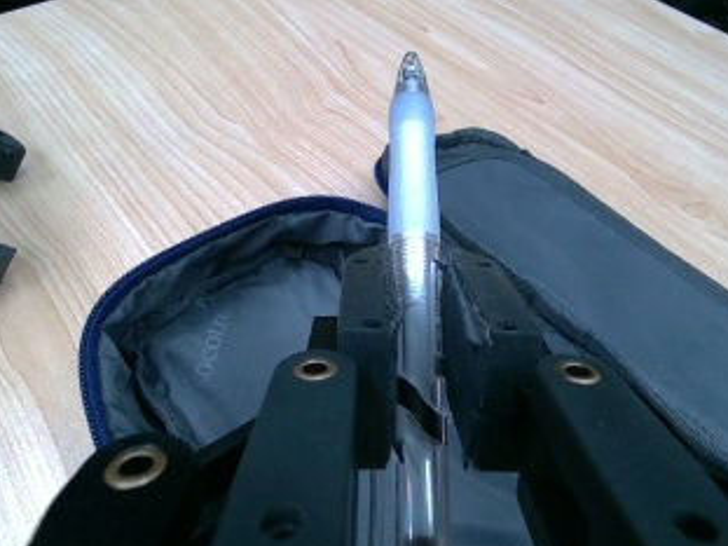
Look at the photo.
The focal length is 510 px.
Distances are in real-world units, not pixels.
d(the spot at [548, 233], the spot at [527, 64]): 0.163m
sensor-to-spot at [481, 277] distance: 0.095m
the spot at [253, 78] depth beyond the spot at [415, 432]: 0.217m
estimated depth of the spot at [527, 64]: 0.324m
greater camera distance (the spot at [497, 45], the spot at [548, 233]): the spot at [497, 45]
the spot at [647, 169] depth: 0.270m
